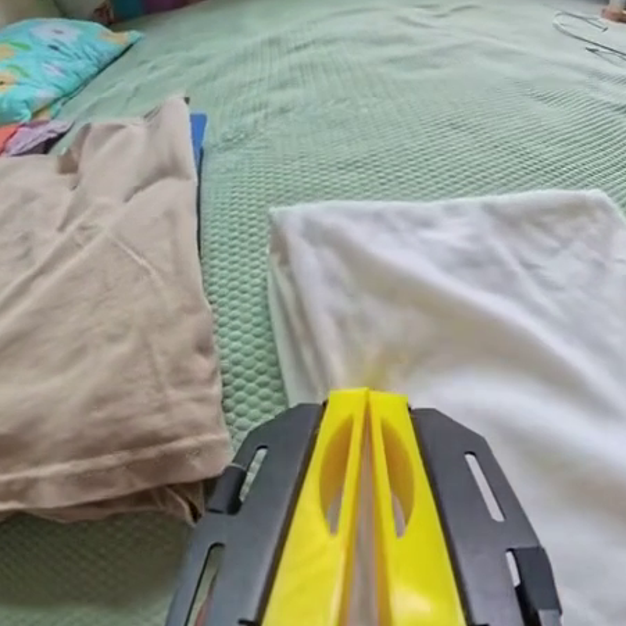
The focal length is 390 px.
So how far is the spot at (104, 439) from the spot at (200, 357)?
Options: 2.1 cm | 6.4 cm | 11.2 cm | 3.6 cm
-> 6.4 cm
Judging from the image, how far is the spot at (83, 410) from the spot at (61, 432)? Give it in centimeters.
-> 1.7 cm.
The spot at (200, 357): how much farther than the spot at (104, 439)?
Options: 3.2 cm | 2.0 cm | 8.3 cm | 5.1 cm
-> 3.2 cm
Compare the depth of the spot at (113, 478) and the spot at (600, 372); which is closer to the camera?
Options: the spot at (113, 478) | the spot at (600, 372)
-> the spot at (113, 478)
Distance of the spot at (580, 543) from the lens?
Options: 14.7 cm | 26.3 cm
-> 14.7 cm
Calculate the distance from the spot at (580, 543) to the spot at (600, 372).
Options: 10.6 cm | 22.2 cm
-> 10.6 cm
